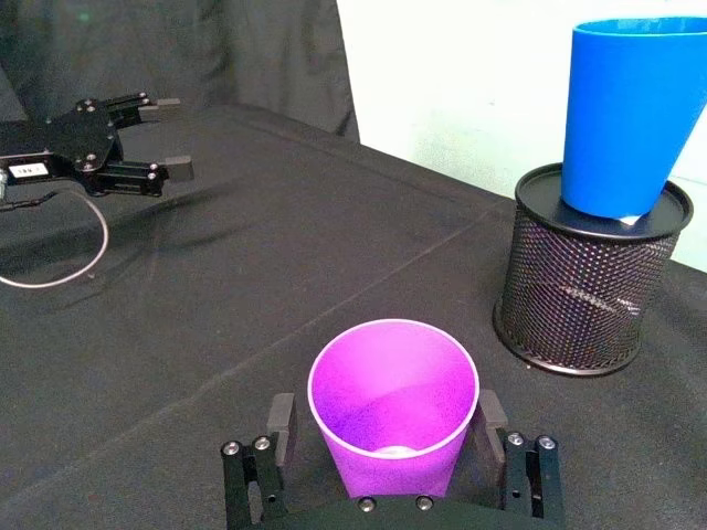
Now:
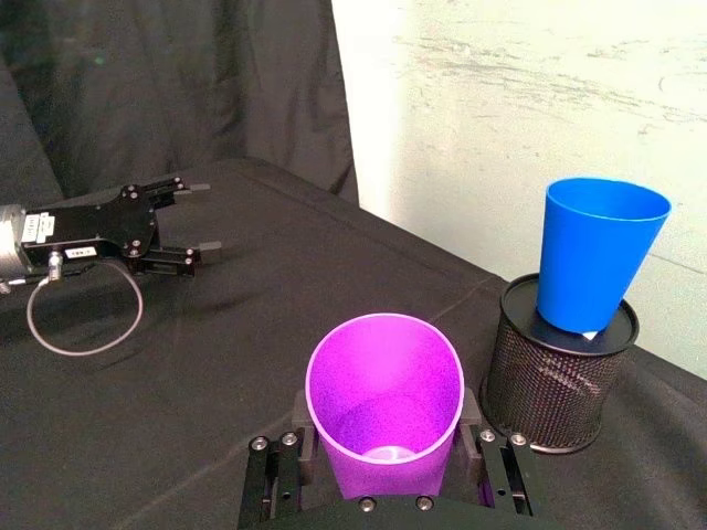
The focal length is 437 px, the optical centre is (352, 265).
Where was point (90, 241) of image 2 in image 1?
[37, 155]
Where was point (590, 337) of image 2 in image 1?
[630, 222]
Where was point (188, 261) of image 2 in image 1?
[151, 176]
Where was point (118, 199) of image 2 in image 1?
[72, 113]
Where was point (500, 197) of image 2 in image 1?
[513, 132]
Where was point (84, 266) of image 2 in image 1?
[42, 195]
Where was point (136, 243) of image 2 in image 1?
[91, 157]
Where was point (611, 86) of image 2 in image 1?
out of view
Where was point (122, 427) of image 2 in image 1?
[83, 364]
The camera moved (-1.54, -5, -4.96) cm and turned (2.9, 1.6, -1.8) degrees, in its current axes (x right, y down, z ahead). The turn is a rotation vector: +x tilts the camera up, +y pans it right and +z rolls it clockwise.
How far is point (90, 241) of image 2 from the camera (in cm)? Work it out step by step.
In image 1: (37, 155)
Lens distortion: small
Without the rotation = (37, 155) rotated by (-2.9, -1.6, 1.8) degrees = (25, 166)
Disparity in y = 166 - 241 = -75 px
Pixels from centre = 166 - 265 = -99 px
Depth = (focal length * move down - pixels from centre * move ahead) / disparity = (437 * (-5) - (-99) * (-4.96)) / (-75) = (-2185 - 491.04) / (-75) = -2676.04 / (-75) = 35.7 cm
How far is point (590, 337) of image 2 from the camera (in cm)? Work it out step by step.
In image 1: (630, 222)
Lens distortion: small
Without the rotation = (630, 222) rotated by (-2.9, -1.6, 1.8) degrees = (613, 253)
Disparity in y = 253 - 337 = -84 px
Pixels from centre = 253 - 265 = -12 px
Depth = (focal length * move down - pixels from centre * move ahead) / disparity = (437 * (-5) - (-12) * (-4.96)) / (-84) = (-2185 - 59.52) / (-84) = -2244.52 / (-84) = 26.7 cm
